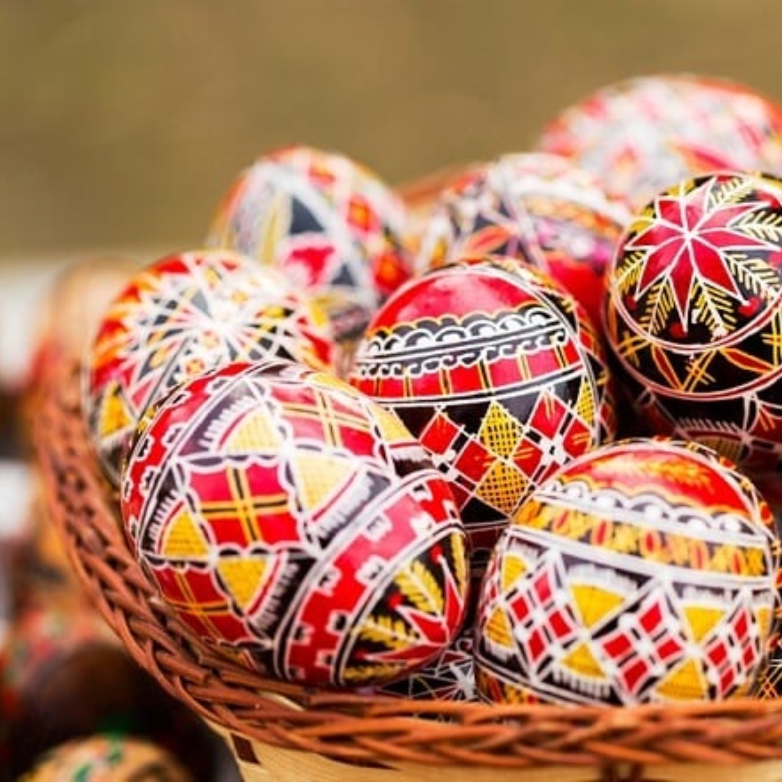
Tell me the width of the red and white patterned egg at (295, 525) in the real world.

1.7 in

